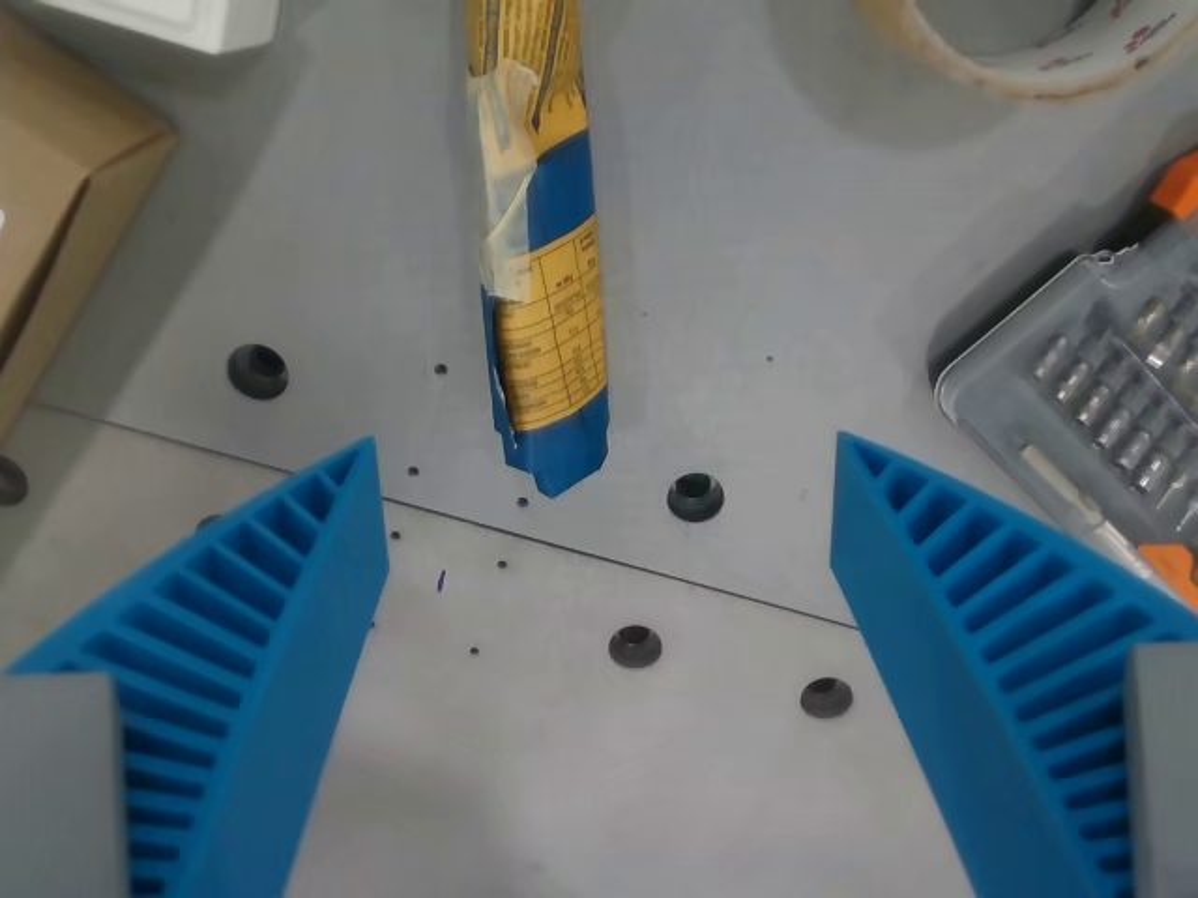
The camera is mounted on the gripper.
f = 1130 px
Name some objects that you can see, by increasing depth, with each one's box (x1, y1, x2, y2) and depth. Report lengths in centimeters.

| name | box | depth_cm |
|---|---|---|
| brown cardboard box | [0, 11, 176, 436] | 26.0 |
| tape roll | [857, 0, 1198, 99] | 27.3 |
| blue and yellow packet | [466, 0, 608, 498] | 29.6 |
| screwdriver bit set | [936, 224, 1198, 580] | 32.4 |

